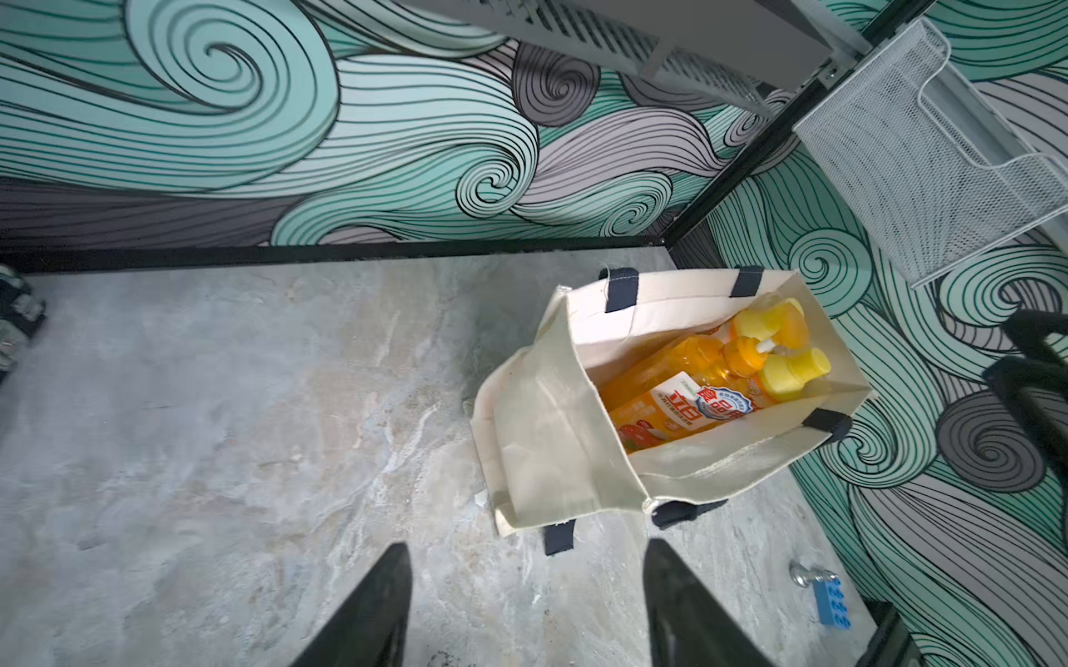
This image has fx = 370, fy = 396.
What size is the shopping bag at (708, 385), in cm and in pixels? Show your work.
Physical span: about 41.0 cm
Edges: (475, 412), (860, 369)
Span in the image = sqrt((860 - 475)^2 + (412 - 369)^2) = 387 px
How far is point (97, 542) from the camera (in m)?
0.286
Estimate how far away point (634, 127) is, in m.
0.549
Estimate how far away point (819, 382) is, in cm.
39.7
